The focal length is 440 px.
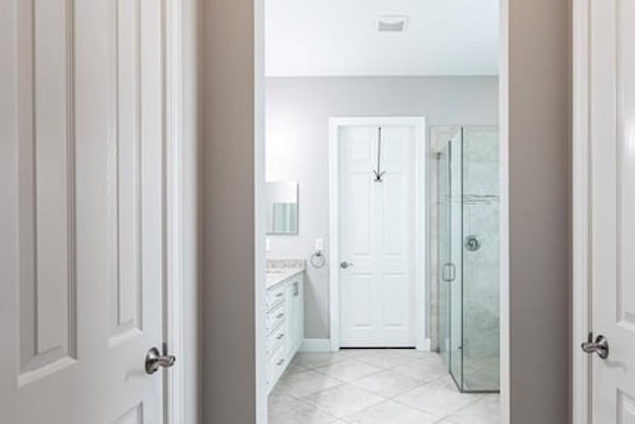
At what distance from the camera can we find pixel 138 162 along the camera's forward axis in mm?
1174

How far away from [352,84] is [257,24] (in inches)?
117

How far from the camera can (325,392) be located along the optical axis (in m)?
3.23

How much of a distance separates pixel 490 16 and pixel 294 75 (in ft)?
6.61

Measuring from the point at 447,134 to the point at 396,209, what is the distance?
908 millimetres

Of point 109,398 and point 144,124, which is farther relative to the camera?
point 144,124

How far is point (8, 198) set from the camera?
77 cm

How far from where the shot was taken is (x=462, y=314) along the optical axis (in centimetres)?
325

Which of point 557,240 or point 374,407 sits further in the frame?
point 374,407

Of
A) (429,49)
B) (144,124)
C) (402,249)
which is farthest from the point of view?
(402,249)

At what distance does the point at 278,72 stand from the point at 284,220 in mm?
1421

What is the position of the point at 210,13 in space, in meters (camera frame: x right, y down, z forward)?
(-0.34, -0.65, 1.56)

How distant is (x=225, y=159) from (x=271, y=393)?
2280mm

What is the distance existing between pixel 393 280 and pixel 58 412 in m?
3.80

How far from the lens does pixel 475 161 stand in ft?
10.7

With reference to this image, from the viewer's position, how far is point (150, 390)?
1.20 m

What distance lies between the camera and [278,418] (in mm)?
2804

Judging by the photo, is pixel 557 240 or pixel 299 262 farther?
pixel 299 262

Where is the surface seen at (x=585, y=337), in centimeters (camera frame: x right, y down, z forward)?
(81, 38, 120)

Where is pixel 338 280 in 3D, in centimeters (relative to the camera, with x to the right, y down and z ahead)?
(23, 70, 444)

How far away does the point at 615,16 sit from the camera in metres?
1.10

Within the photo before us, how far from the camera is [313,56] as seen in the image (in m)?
3.96

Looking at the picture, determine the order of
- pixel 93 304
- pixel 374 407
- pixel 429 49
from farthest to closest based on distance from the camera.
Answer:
pixel 429 49, pixel 374 407, pixel 93 304
